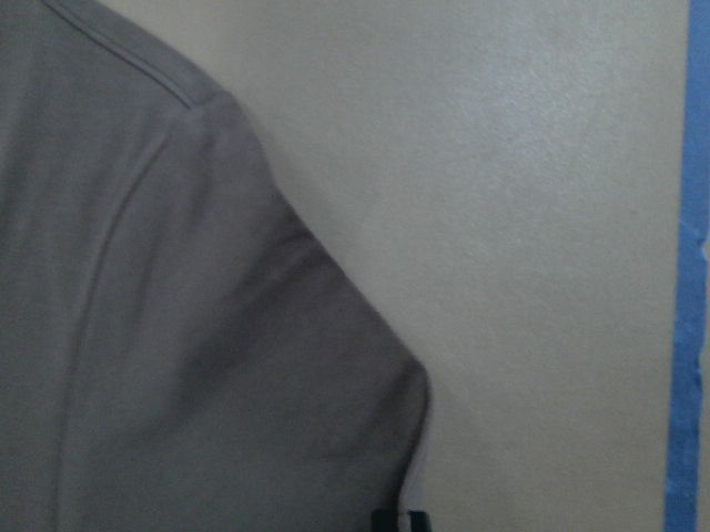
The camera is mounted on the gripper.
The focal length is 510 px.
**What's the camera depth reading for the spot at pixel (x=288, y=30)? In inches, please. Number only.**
8.1

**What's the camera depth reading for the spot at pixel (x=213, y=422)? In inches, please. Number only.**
7.2

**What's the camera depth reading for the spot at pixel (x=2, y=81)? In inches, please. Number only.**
8.4

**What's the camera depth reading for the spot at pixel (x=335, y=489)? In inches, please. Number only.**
6.8

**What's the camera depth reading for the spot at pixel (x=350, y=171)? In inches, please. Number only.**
7.6

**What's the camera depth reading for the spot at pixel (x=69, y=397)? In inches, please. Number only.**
7.4

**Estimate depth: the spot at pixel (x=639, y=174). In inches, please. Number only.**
7.2

